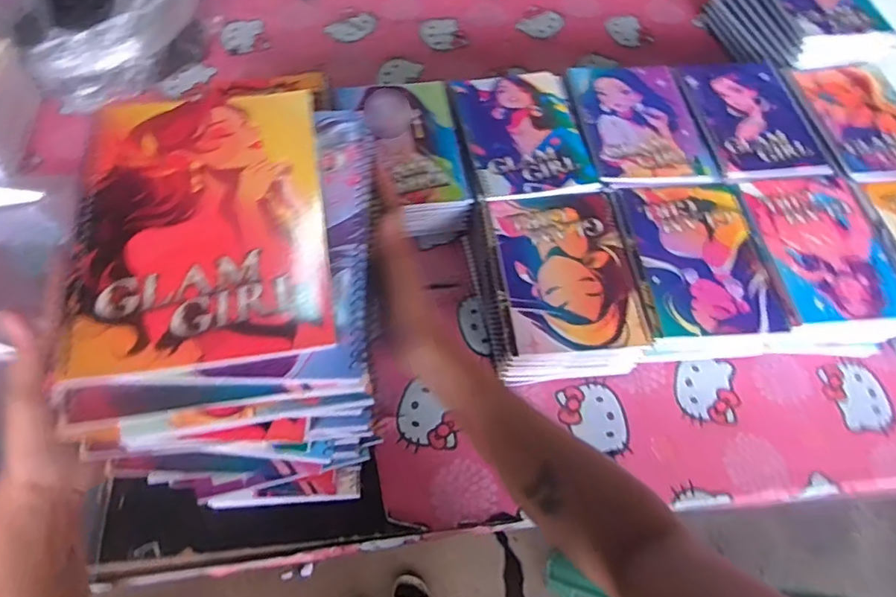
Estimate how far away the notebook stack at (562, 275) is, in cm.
67.1
